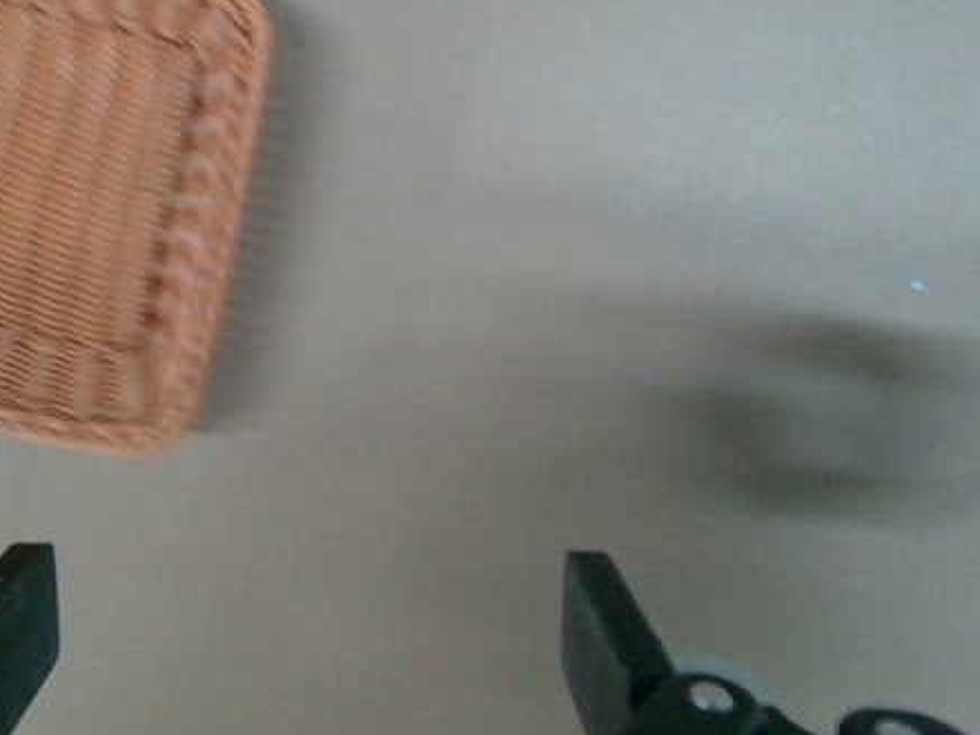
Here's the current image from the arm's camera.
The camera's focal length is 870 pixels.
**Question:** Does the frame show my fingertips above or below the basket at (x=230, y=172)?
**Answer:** Below.

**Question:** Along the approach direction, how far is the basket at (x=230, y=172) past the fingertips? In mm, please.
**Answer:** Around 256 mm.

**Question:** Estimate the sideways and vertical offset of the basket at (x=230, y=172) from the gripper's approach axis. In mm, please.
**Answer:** Left: 54 mm / up: 87 mm.

